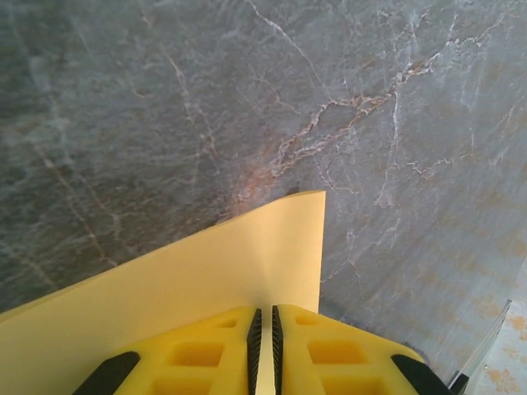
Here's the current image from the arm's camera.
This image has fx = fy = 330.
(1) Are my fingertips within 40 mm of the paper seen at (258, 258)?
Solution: Yes
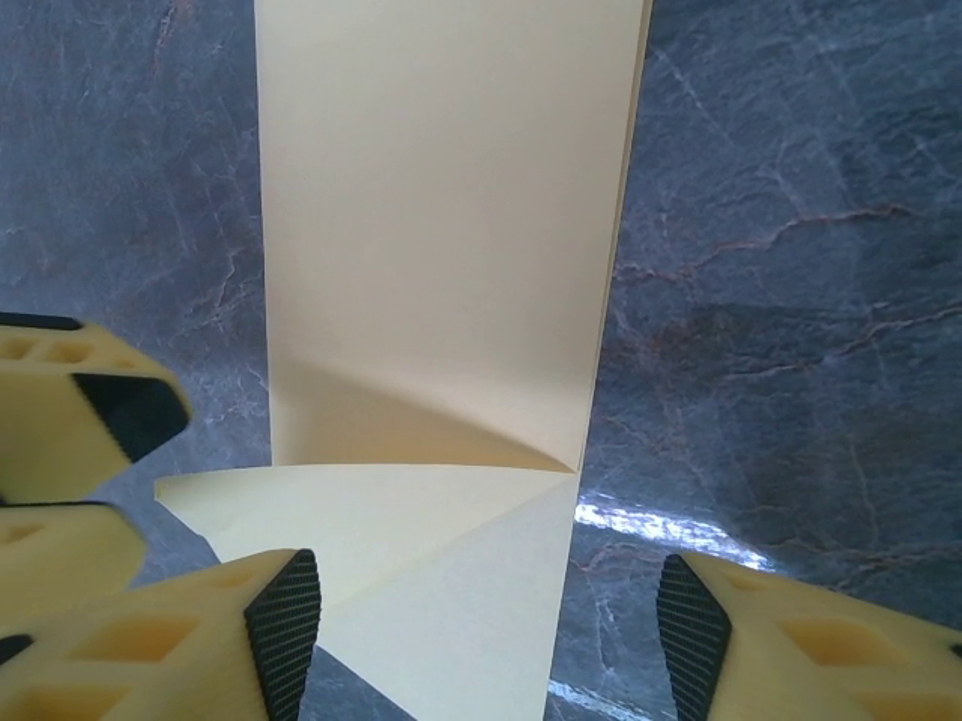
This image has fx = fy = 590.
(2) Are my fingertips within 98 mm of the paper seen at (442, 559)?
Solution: Yes
